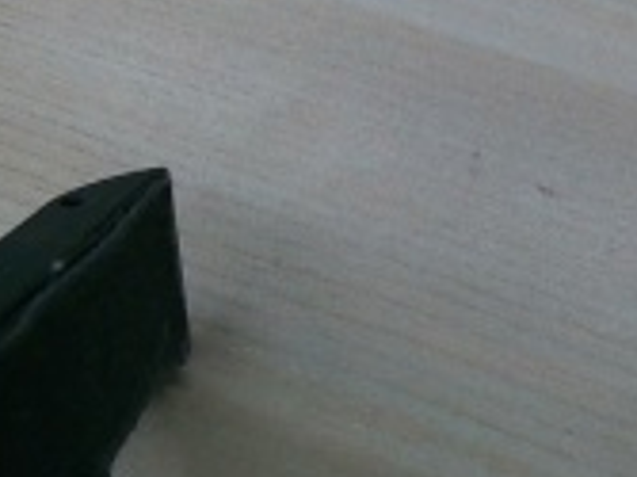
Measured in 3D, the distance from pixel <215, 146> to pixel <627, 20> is 6.1cm.
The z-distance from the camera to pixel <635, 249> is 10.1cm.
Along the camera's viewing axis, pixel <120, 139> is 12.0cm out.
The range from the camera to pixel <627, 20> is 11.3cm.
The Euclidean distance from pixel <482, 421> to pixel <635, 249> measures 2.9cm.
